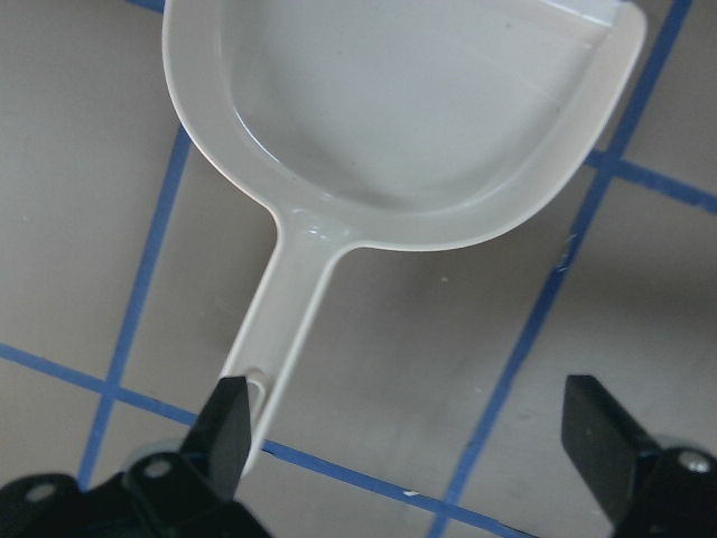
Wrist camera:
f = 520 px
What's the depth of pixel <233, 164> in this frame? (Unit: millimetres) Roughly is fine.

292 mm

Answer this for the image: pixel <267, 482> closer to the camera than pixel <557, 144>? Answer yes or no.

No

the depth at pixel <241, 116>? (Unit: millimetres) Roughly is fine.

305 mm

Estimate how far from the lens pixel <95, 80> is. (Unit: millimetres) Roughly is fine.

308 mm

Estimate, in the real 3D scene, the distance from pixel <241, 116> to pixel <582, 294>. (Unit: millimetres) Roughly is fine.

231 mm

